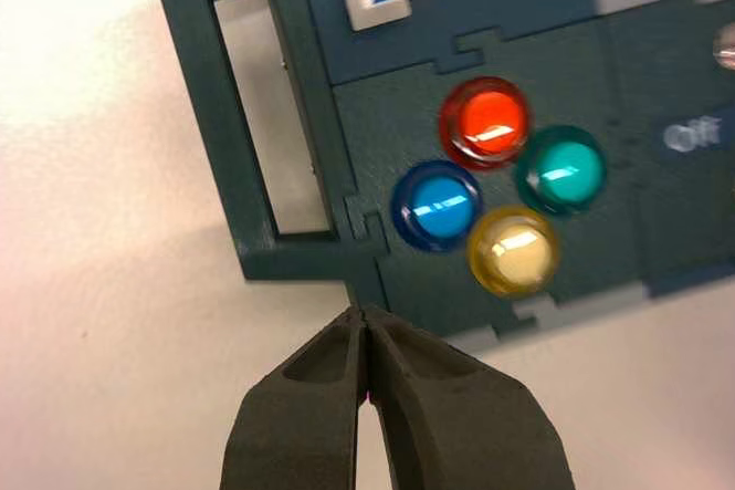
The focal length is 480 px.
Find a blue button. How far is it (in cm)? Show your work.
Position in the image: (441, 202)
Endpoints: (435, 178), (450, 236)
Size in pixels = sqrt((450 - 435)^2 + (236 - 178)^2) = 60 px
True size: about 2.1 cm
Depth = focal length * true size / size in pixels = 480 * 2.1 / 60 = 16.8 cm
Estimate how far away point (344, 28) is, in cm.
16.0
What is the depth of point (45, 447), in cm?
26.2
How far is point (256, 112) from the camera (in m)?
0.246
